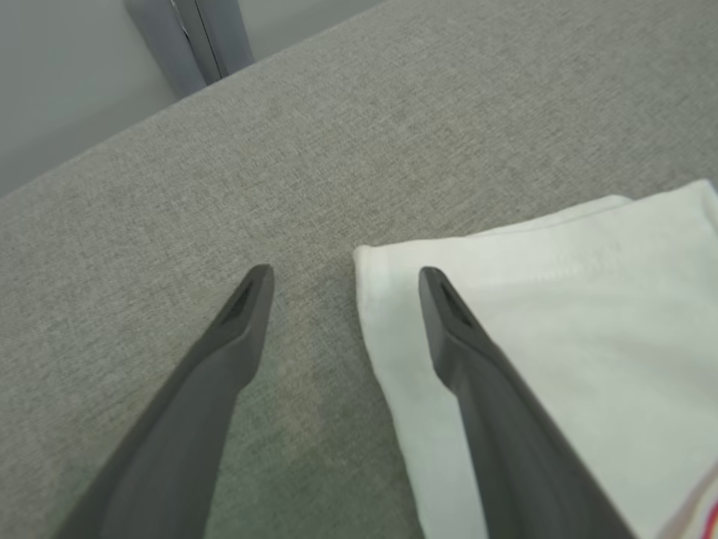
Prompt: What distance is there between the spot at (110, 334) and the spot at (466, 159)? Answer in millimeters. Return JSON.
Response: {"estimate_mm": 136}

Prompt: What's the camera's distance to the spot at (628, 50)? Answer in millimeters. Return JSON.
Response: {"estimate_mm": 164}

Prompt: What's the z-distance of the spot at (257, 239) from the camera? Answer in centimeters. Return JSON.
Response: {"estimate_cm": 12.2}

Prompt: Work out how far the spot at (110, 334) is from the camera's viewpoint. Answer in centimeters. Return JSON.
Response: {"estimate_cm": 10.8}

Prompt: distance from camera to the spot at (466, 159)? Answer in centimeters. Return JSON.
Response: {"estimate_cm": 13.7}

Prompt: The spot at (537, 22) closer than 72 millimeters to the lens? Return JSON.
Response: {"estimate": false}

